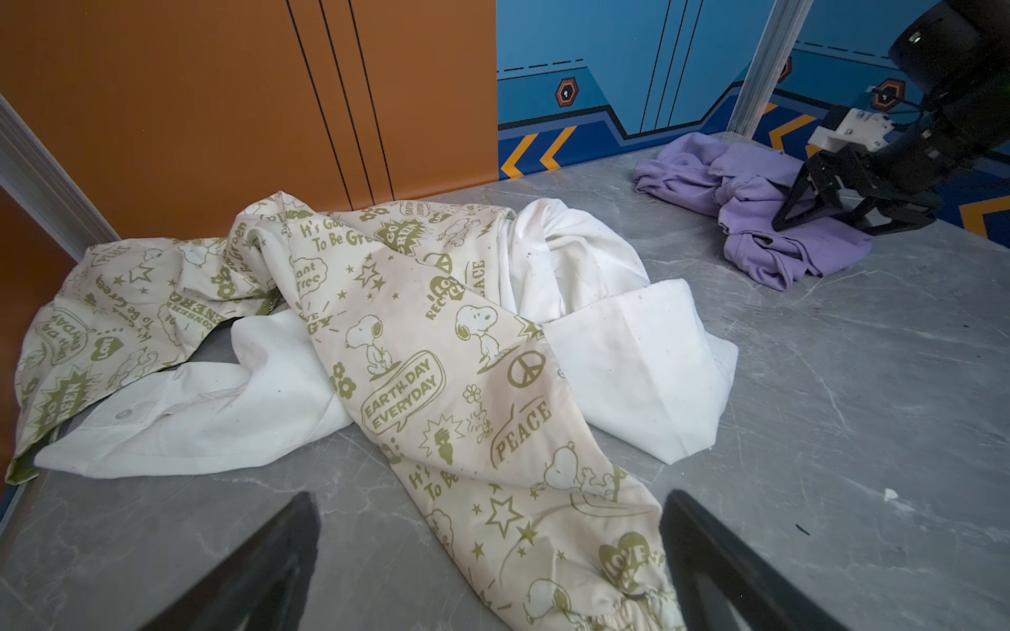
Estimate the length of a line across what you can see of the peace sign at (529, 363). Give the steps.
True size ≈ 2.9 cm
Edge pixels: (511, 383), (540, 353)
Size in pixels = √((540 - 511)² + (383 - 353)²) = 42 px
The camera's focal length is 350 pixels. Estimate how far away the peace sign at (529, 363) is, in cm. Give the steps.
Distance = focal length · true size / size in pixels = 350 · 2.9 / 42 = 24.2 cm
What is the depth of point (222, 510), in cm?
27.6
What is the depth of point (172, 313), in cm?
36.7
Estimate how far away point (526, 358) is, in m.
0.256
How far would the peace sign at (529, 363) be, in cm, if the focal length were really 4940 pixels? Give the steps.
Distance = focal length · true size / size in pixels = 4940 · 2.9 / 42 = 341.1 cm
